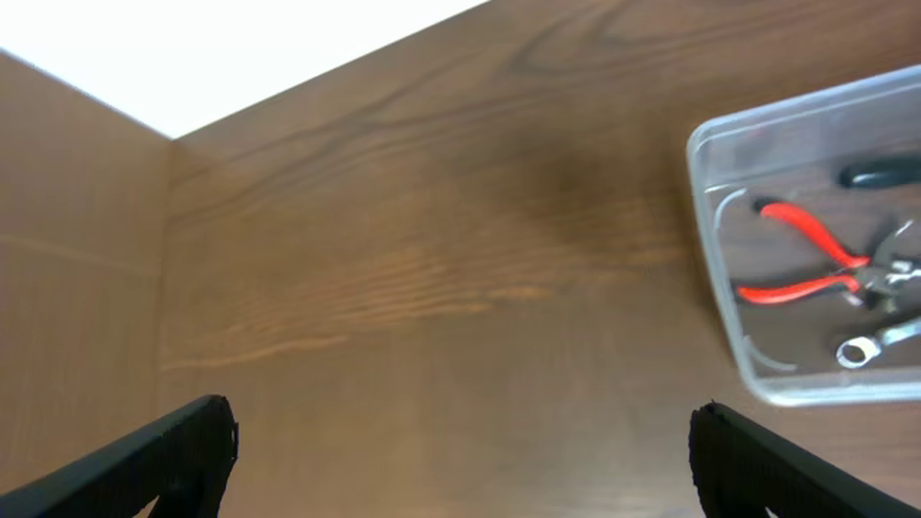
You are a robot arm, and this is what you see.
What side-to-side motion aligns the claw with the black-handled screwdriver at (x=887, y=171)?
12.1 in to the right.

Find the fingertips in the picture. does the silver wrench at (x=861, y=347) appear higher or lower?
Higher.

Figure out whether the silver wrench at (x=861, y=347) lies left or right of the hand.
Right.

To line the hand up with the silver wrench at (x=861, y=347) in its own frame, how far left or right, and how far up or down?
11.1 in to the right, 5.0 in down.

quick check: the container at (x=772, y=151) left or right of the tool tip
Right.

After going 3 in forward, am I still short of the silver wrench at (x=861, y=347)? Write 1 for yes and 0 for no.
1

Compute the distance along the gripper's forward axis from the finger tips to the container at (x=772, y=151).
Roughly 10.9 in.

